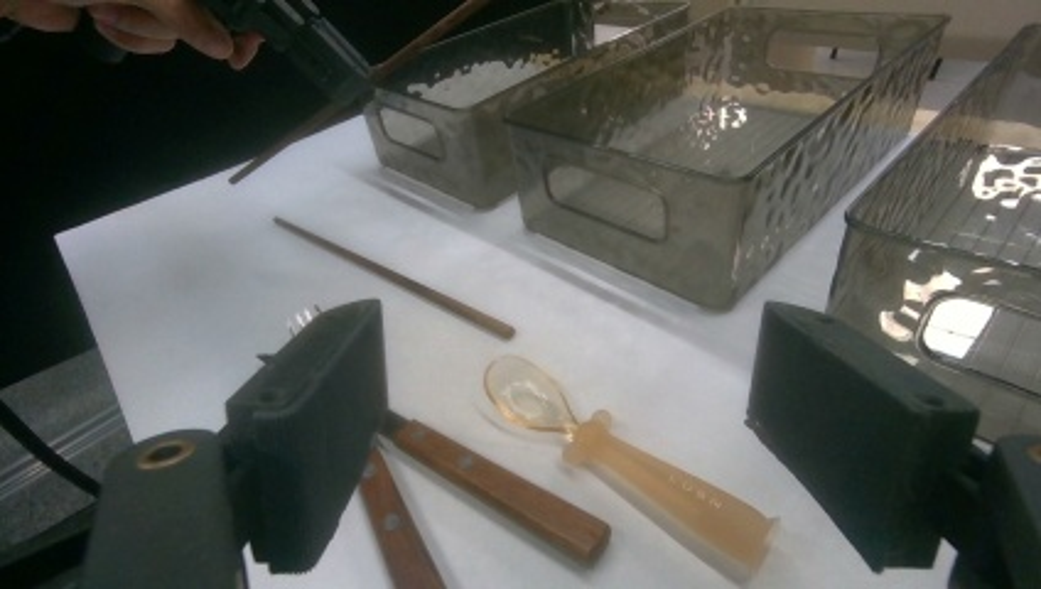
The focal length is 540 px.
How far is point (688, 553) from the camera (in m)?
0.184
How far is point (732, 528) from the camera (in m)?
0.176
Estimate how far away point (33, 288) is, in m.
1.097
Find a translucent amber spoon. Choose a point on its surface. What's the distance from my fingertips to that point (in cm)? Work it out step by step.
Where the fingertips would meet: at (562, 325), depth ~ 11.2 cm
Translucent amber spoon: at (705, 519), depth ~ 18.1 cm
Forward = object depth - fingertip depth = 18.1 - 11.2 = 6.9 cm
Right of the fingertips ~ 5.4 cm
Down from the fingertips ~ 7.0 cm
Distance = sqrt(forward**2 + right**2 + down**2) = sqrt(6.9**2 + 5.4**2 + 7.0**2) = 11.2 cm
